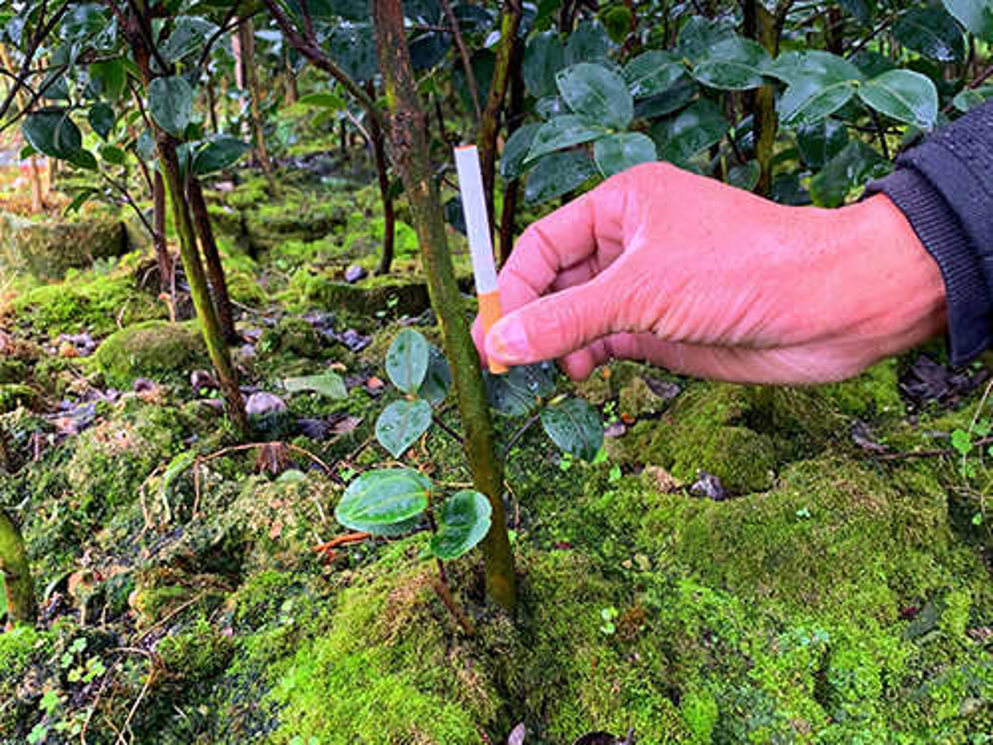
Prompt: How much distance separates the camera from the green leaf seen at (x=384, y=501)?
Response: About 40.1 cm.

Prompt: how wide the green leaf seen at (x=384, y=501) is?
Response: About 3.0 cm.

